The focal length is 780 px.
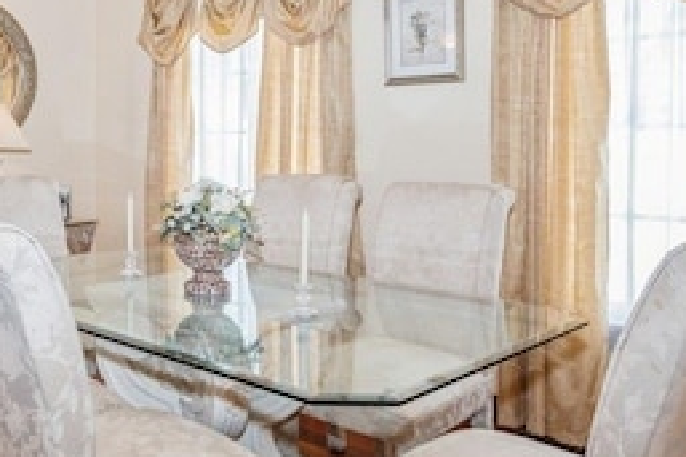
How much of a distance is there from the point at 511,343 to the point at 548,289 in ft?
4.04

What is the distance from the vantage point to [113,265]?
2874mm

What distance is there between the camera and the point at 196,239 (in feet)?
7.57

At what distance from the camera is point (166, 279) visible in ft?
8.63

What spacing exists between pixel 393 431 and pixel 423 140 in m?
1.58

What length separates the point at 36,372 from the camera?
1290mm

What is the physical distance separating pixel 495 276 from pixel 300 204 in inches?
34.3

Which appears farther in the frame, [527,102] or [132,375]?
[527,102]

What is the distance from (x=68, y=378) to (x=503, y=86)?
2.34 meters

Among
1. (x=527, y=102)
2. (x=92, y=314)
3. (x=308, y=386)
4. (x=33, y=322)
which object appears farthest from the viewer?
(x=527, y=102)

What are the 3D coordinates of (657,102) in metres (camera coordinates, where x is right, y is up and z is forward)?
(1.09, 0.45, 3.00)

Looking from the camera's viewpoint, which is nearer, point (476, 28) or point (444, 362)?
point (444, 362)

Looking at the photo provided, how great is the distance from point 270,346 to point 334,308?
46 centimetres

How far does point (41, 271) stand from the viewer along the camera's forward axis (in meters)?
1.27

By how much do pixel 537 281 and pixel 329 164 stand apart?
1.08 m

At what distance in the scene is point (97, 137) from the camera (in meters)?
4.89

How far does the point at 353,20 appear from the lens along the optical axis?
3648mm

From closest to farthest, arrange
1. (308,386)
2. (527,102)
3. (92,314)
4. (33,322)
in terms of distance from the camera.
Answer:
1. (33,322)
2. (308,386)
3. (92,314)
4. (527,102)

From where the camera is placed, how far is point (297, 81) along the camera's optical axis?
3834 mm

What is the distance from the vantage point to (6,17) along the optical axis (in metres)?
4.33

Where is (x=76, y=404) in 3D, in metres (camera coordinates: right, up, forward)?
(-0.48, -0.32, 1.34)

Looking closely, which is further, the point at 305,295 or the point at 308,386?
the point at 305,295

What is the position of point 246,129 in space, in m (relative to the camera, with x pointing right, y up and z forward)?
(-0.54, 0.54, 4.16)
